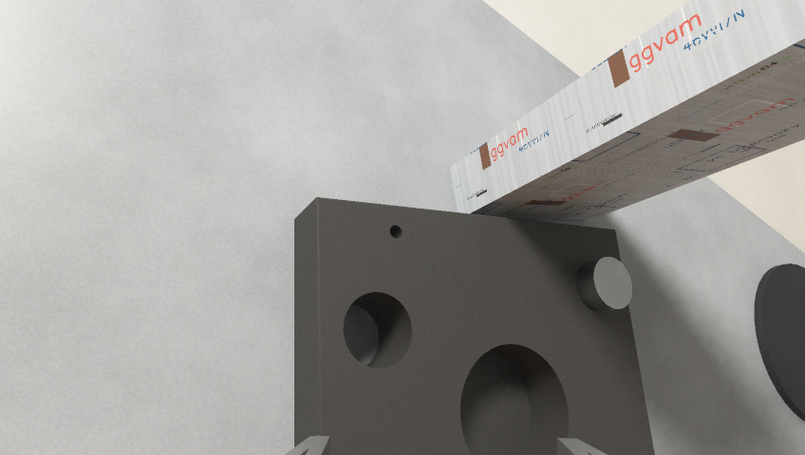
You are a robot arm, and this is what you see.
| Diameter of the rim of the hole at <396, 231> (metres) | 0.004 |
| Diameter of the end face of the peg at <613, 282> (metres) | 0.019 |
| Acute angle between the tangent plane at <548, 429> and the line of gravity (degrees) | 0 |
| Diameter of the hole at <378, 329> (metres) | 0.022 |
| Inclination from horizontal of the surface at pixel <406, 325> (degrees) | 89 |
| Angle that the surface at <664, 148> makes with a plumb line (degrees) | 0 |
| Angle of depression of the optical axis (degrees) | 58 |
